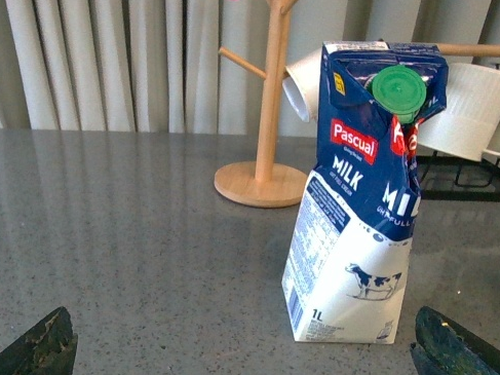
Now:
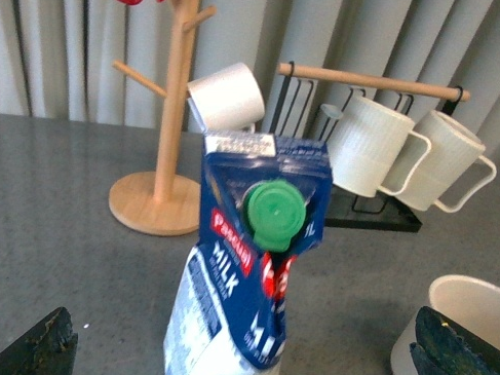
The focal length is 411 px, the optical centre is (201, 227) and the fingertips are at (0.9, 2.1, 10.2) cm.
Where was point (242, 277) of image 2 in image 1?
[367, 167]
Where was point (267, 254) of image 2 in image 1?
[395, 118]
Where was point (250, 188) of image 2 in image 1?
[371, 75]
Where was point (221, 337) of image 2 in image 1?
[350, 226]
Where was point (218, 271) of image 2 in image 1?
[340, 178]
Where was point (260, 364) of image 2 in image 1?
[396, 228]
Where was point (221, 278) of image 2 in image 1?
[344, 182]
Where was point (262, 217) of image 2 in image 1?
[386, 94]
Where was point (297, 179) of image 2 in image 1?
[414, 66]
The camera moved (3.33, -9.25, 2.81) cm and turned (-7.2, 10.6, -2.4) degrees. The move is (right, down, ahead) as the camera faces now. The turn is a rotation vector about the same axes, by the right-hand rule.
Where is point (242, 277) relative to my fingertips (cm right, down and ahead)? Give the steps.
Match in image 1: (367, 167)
Lens distortion: small
With the camera's turn undone = (367, 167) rotated by (7.2, -10.6, 2.4) degrees = (290, 123)
Shift in y = 123 - 277 = -154 px
Pixels from centre = 123 - 227 = -104 px
Depth = (focal length * move down - pixels from centre * move ahead) / shift = (411 * (-9.25) - (-104) * 2.81) / (-154) = (-3801.75 - (-292.24)) / (-154) = -3509.51 / (-154) = 22.8 cm
Right of the camera = (x - centre x) * depth / focal length = (242 - 201) * 22.8 / 411 = 2.3 cm
Down from the camera = (y - centre y) * depth / focal length = (277 - 227) * 22.8 / 411 = 2.8 cm
From the fingertips = (right, down, depth) - fingertips = (2.3, 2.8, 22.8) - (0.9, 2.1, 10.2) = (1.4, 0.7, 12.6) cm
Would closing now pinch that exact spot? no
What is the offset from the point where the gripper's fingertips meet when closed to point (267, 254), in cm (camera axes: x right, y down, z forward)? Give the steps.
Match in image 1: (395, 118)
Lens distortion: small
With the camera's turn undone = (395, 118) rotated by (7.2, -10.6, 2.4) degrees = (319, 77)
Shift in y = 77 - 254 = -177 px
Pixels from centre = 77 - 227 = -150 px
Depth = (focal length * move down - pixels from centre * move ahead) / shift = (411 * (-9.25) - (-150) * 2.81) / (-177) = (-3801.75 - (-421.5)) / (-177) = -3380.25 / (-177) = 19.1 cm
Right of the camera = (x - centre x) * depth / focal length = (267 - 201) * 19.1 / 411 = 3.1 cm
Down from the camera = (y - centre y) * depth / focal length = (254 - 227) * 19.1 / 411 = 1.3 cm
From the fingertips = (right, down, depth) - fingertips = (3.1, 1.3, 19.1) - (0.9, 2.1, 10.2) = (2.2, -0.8, 8.9) cm
Would closing now pinch that exact spot? no
